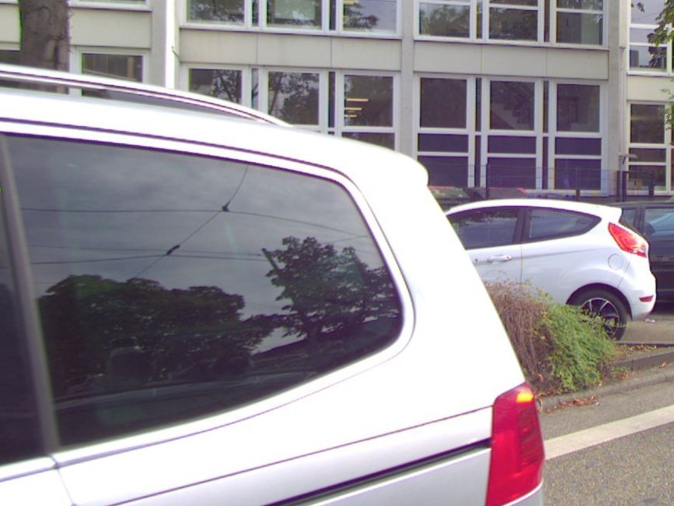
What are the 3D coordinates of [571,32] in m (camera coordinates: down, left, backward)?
(-5.80, -6.48, -20.12)

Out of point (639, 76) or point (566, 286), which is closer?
point (566, 286)

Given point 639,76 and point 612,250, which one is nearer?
point 612,250

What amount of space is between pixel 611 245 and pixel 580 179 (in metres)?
12.6

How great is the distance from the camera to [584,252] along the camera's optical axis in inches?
291

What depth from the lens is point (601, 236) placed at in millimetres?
7400

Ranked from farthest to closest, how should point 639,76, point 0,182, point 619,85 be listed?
point 639,76 > point 619,85 > point 0,182

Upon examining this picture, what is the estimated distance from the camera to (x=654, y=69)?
22.9m

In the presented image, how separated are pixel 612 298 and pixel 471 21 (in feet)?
42.7

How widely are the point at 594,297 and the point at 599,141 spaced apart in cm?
1309

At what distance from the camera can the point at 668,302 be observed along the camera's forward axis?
10169 millimetres

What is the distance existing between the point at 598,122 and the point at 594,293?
548 inches

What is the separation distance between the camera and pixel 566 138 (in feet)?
62.9

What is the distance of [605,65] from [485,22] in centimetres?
336

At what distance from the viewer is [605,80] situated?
62.5ft

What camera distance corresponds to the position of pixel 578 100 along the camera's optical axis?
21.5 meters

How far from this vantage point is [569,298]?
750 cm

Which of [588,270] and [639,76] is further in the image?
[639,76]

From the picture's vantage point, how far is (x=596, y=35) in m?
19.2

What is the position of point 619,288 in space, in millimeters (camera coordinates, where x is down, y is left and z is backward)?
(360, -2858, -7461)

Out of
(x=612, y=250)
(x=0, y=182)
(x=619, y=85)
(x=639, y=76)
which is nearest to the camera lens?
(x=0, y=182)

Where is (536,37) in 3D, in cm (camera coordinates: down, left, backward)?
(-531, -516, -1897)

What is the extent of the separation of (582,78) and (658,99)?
5.58 m
